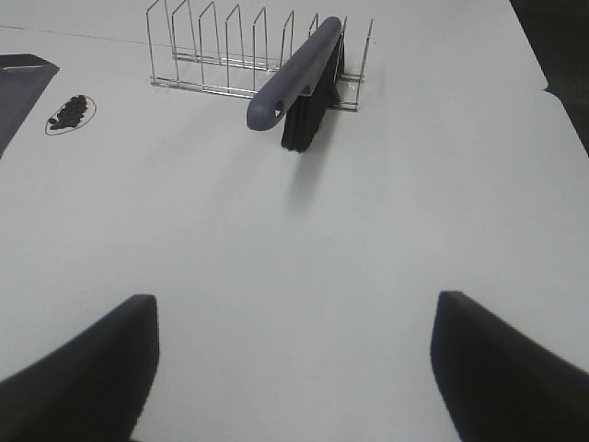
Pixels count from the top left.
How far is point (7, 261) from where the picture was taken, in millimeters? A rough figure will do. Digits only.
434
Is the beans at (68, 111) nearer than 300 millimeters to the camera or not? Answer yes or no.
no
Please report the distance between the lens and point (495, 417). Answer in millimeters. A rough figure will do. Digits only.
89
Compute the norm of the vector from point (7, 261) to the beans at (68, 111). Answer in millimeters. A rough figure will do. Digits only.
242
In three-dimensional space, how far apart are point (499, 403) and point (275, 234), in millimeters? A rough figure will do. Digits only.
392
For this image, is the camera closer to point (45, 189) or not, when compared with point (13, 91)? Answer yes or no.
yes
